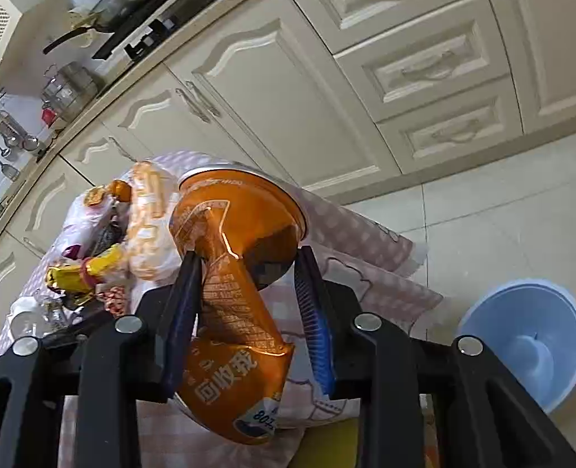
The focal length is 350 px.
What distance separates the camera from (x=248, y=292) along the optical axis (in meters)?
0.104

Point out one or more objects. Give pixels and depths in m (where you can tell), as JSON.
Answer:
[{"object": "pale blue plastic bin", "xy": [528, 345]}, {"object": "crushed orange soda can", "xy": [235, 308], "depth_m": 0.104}]

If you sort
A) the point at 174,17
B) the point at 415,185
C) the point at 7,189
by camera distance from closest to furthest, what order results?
the point at 174,17 → the point at 415,185 → the point at 7,189

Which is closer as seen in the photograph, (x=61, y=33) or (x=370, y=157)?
(x=370, y=157)

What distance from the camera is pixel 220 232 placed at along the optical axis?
0.111 m

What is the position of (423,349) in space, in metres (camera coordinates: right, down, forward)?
(0.035, 0.031, 0.082)

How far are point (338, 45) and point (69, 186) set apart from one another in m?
1.240

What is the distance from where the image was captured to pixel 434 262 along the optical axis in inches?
35.42

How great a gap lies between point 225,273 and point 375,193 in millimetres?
1065

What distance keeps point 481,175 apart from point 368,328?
1031mm

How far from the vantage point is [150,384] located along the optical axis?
69 mm

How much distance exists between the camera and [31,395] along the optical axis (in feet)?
0.178

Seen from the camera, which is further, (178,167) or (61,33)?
(61,33)

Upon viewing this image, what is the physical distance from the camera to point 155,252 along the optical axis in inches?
9.12

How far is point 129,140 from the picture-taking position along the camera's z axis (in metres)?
1.095

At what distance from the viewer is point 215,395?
0.319 ft

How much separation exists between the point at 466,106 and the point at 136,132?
3.358 feet

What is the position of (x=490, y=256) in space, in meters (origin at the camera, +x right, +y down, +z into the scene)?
(0.529, 0.080, 0.802)
